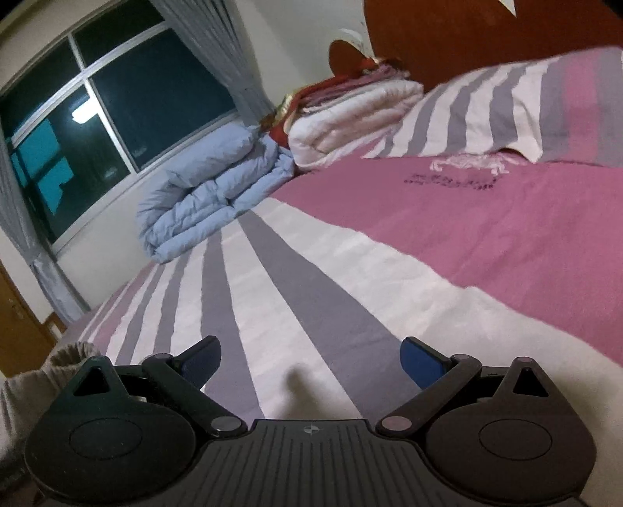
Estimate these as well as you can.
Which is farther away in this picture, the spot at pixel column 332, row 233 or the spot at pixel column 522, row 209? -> The spot at pixel column 332, row 233
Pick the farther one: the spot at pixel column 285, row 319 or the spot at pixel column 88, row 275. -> The spot at pixel column 88, row 275
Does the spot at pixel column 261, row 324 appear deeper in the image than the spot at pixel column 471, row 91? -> No
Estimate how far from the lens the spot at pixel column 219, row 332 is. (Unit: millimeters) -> 283 millimetres
